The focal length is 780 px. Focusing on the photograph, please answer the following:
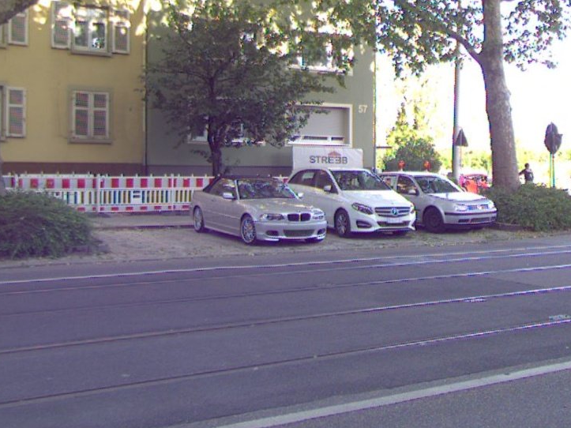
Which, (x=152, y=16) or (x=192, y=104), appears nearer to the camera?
(x=192, y=104)

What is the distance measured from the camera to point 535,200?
65.3 ft

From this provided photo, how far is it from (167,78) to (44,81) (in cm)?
490

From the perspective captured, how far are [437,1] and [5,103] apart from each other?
1452cm

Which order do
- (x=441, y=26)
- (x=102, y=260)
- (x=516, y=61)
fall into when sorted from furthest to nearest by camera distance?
1. (x=516, y=61)
2. (x=441, y=26)
3. (x=102, y=260)

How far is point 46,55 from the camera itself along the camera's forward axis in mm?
26579

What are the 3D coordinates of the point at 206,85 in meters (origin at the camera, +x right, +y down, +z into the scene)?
(-2.53, -4.04, 25.41)

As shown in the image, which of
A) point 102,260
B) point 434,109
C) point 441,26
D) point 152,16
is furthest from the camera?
point 434,109

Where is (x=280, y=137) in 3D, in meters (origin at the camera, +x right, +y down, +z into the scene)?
(-0.14, -2.91, 30.59)

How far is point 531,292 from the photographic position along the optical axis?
27.9 ft

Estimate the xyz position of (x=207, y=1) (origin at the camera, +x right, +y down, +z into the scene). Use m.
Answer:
(-2.88, -7.62, 28.82)

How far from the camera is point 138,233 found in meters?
16.7

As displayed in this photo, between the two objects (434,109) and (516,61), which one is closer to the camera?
(516,61)

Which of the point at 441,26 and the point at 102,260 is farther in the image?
the point at 441,26

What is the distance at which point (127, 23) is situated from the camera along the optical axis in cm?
2780

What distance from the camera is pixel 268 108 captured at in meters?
26.4

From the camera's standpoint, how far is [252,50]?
81.9ft

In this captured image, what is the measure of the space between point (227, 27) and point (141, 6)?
3.16 metres

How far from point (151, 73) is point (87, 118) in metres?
2.70

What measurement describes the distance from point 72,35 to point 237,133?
311 inches

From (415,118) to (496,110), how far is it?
45183mm

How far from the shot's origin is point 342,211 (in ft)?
57.8

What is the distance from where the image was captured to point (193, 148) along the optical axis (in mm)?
28818
